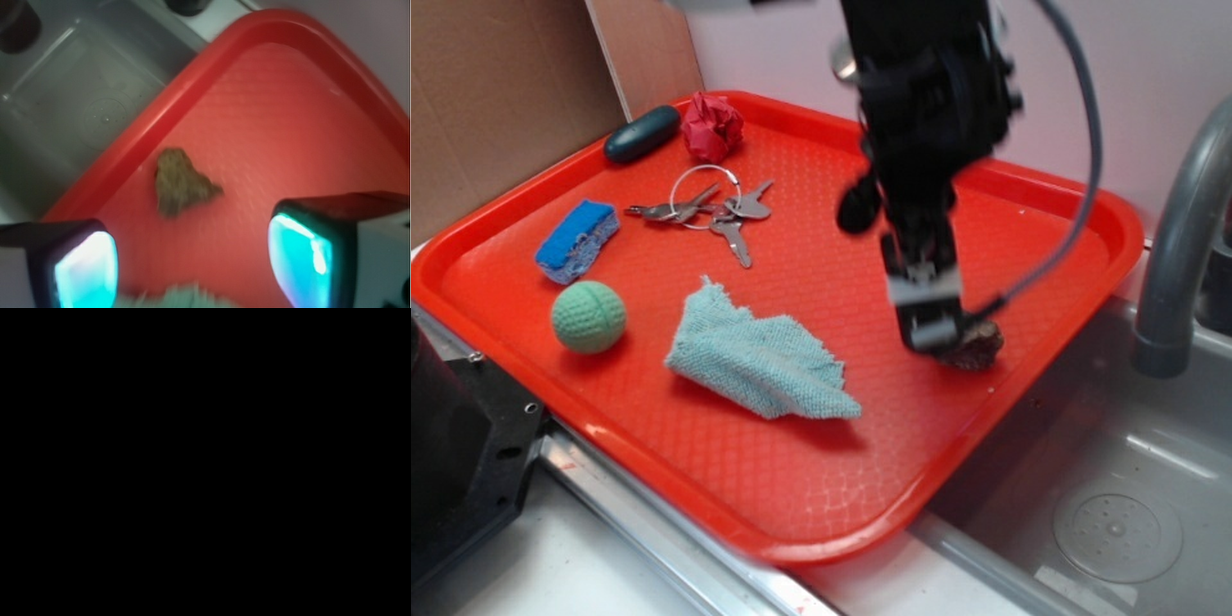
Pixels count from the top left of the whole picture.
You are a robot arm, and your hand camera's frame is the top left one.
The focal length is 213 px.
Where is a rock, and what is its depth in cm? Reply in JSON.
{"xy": [179, 183], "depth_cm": 10.6}
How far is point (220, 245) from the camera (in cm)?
13.0
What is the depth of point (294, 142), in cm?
14.5
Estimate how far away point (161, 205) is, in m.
0.108
